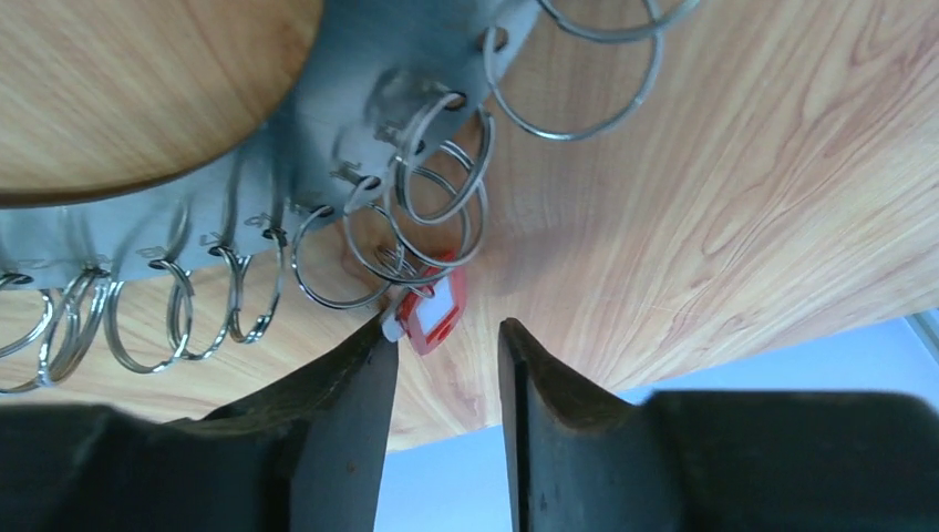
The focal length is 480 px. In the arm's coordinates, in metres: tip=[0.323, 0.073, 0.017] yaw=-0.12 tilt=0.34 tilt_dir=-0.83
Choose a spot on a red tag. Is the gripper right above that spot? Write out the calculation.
Red tag: pixel (429, 315)
Spot straight below the gripper: (445, 320)
Gap right in the picture ~ -0.005 m
Gap up in the picture ~ 0.018 m
Picture right, in the arm's axes = (cos(yaw), sin(yaw)) = (cos(-0.12), sin(-0.12)) = (0.993, -0.120)
Picture up, in the arm's axes = (-sin(yaw), cos(yaw)) = (0.120, 0.993)
Move = gap right * picture right + gap up * picture up = -0.005 * (0.993, -0.120) + 0.018 * (0.120, 0.993) = (-0.003, 0.018) m
Target = tip + move = (0.323, 0.073) + (-0.003, 0.018) = (0.320, 0.091) m
Distance to move = sqrt((-0.003)**2 + 0.018**2) = 0.018 m
Lined up (within 0.02 m)? 0.018 < 0.02, so yes
